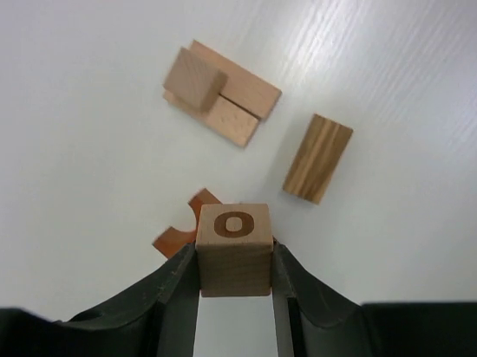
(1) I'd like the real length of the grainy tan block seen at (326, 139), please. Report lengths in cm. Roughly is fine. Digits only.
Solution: 6
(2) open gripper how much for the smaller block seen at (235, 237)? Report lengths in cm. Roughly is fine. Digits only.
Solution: 3
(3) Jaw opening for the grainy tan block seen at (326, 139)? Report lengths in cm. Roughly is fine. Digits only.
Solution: 3
